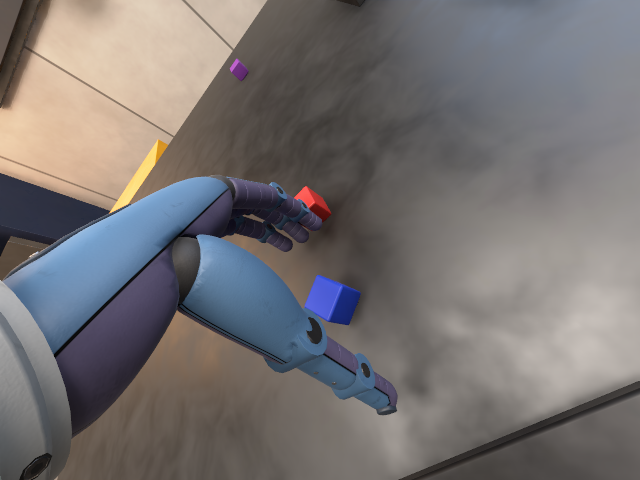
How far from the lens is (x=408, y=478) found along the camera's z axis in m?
0.135

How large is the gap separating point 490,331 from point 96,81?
1.818m

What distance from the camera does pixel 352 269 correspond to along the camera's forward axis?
0.705 feet

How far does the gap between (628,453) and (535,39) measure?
0.797ft

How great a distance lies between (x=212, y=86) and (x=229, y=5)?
846 mm

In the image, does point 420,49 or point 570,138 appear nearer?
point 570,138

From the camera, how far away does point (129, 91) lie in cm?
131.2

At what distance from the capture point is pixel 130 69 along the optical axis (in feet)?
4.117

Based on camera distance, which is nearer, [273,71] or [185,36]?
[273,71]

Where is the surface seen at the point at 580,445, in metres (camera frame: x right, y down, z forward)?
(0.101, 0.080, 0.099)

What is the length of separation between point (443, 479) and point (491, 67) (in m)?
0.269

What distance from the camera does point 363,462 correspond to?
0.526 feet

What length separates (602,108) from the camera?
0.145 metres

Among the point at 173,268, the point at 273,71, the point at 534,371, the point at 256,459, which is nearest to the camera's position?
the point at 173,268

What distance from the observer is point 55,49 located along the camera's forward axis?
1.126 meters

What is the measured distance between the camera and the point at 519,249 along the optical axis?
14.7cm

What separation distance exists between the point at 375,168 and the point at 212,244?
7.41 inches

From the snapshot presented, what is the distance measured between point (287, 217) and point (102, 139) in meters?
1.771

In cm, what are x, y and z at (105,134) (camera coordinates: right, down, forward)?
(-118.6, -58.3, 140.6)

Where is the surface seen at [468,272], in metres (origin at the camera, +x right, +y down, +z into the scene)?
(0.093, 0.020, 0.159)

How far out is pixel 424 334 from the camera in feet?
0.535

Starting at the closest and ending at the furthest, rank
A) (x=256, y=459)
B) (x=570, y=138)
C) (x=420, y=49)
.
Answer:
(x=570, y=138)
(x=256, y=459)
(x=420, y=49)

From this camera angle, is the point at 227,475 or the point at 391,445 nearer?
the point at 391,445
